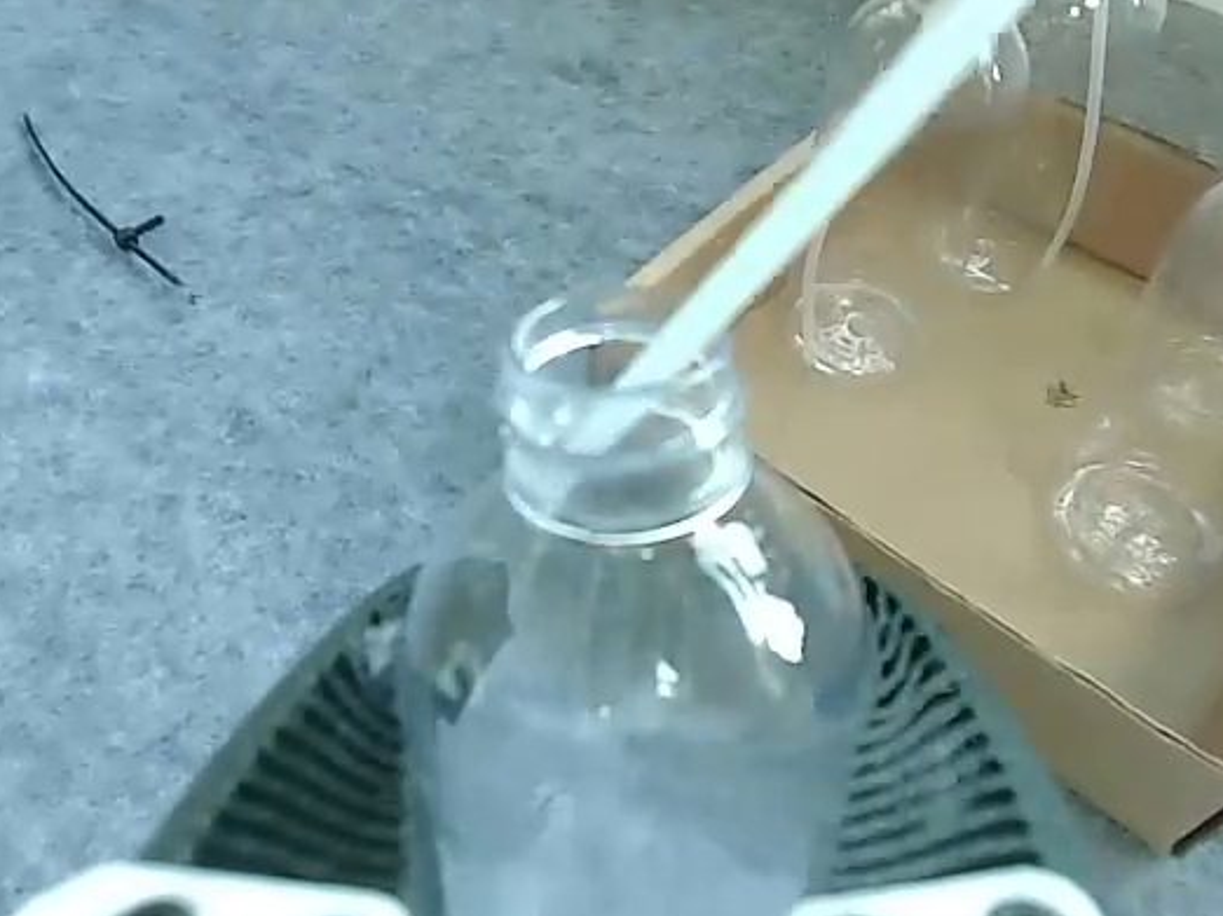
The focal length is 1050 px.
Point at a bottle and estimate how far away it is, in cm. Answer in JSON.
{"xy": [638, 652], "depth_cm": 9.6}
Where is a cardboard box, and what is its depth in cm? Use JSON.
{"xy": [1163, 739], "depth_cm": 17.3}
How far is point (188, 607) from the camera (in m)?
0.220
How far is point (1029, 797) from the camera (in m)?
0.083
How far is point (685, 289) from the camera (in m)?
0.241
